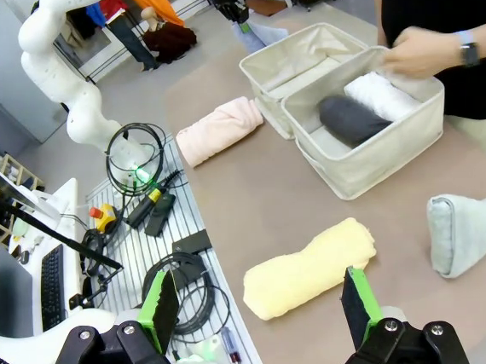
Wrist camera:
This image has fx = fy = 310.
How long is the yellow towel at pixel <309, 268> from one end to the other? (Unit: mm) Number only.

241

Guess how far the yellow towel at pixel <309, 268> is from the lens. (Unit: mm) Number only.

489

